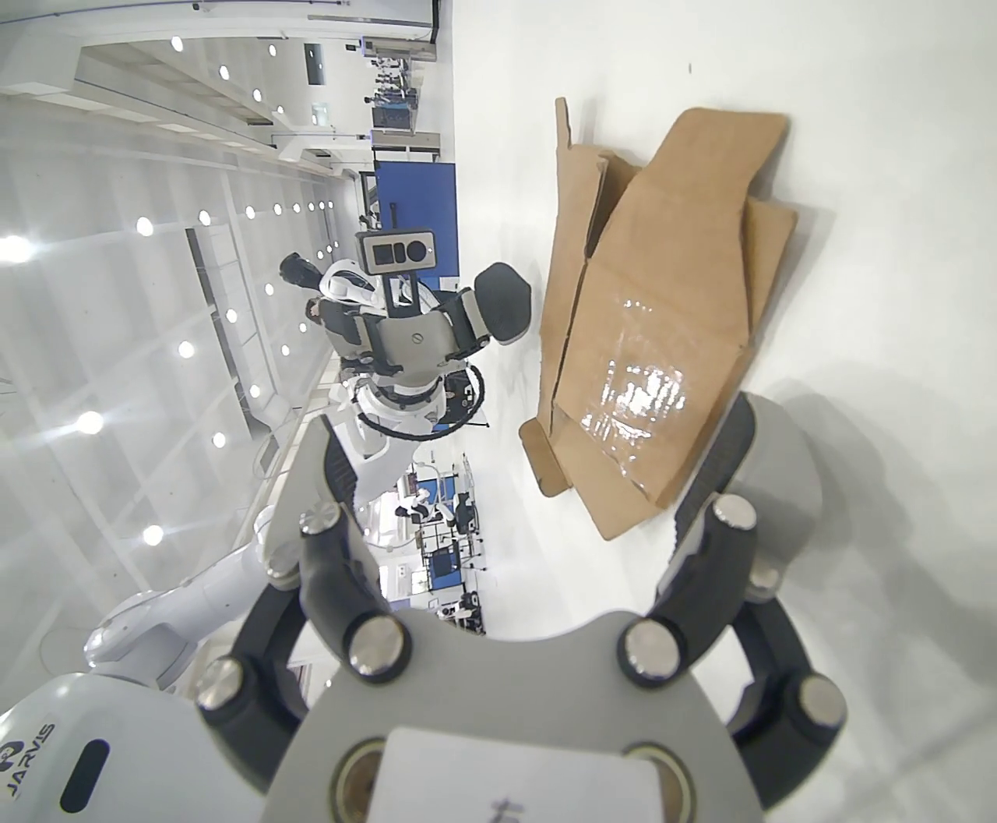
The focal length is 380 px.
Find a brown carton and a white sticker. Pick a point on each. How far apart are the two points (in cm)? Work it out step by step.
Brown carton: at (666, 258), depth ≈ 13.0 cm
White sticker: at (431, 778), depth ≈ 4.3 cm
Difference across the image ≈ 11.5 cm
Depth difference = 13.0 - 4.3 = 8.7 cm
Distance = √(difference across the image² + depth difference²) = √(11.5² + 8.7²) = 14.4 cm
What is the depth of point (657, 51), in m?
0.14
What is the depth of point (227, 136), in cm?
523.1
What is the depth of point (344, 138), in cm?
586.3
